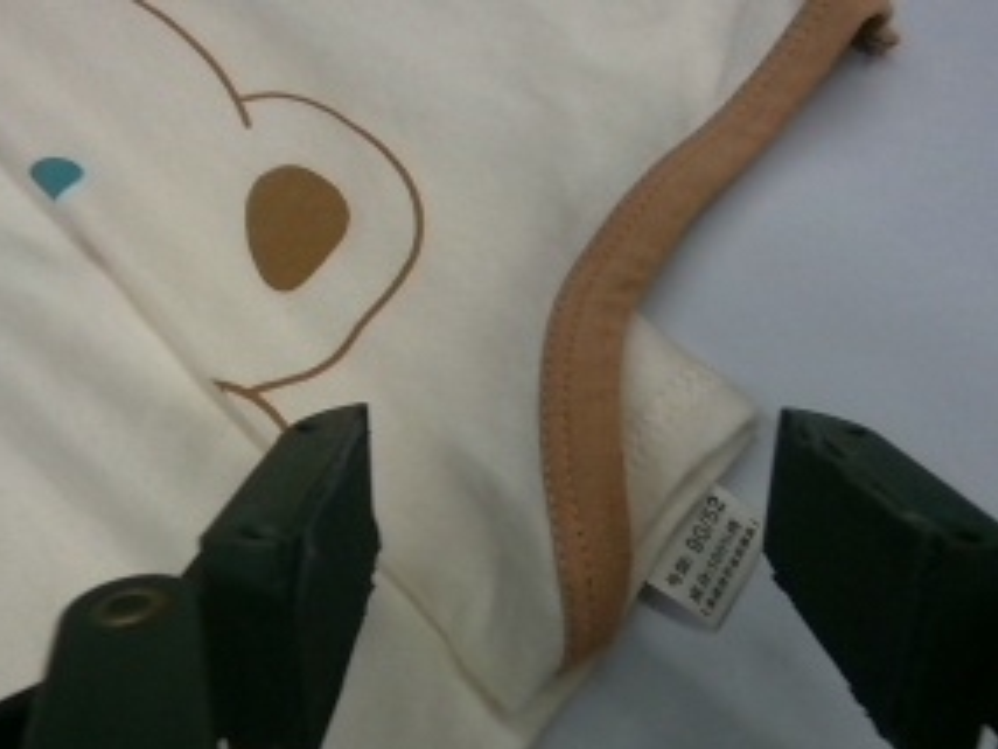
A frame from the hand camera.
the small white label at pixel (712,558) measured width: 13 mm
the small white label at pixel (712,558) longest visible dimension: 19 mm
dist the small white label at pixel (712,558) to the doubled tan hem at pixel (614,271): 50 mm
which farther the small white label at pixel (712,558) vs the garment at pixel (351,201): the garment
